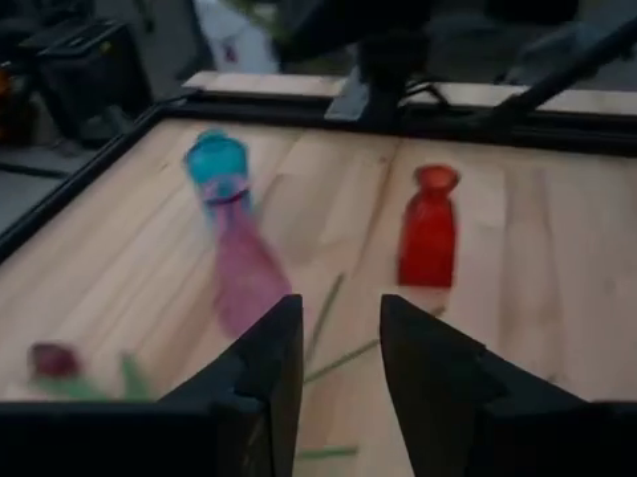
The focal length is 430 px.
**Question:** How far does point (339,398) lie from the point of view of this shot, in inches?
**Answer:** That's 13.1 in.

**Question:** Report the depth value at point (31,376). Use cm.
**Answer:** 36.2 cm from the camera.

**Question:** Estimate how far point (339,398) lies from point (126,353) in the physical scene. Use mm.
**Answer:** Roughly 192 mm.

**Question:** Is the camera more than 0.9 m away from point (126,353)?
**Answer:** nope

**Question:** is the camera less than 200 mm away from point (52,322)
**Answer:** nope

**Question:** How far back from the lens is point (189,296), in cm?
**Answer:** 41.9 cm or so.

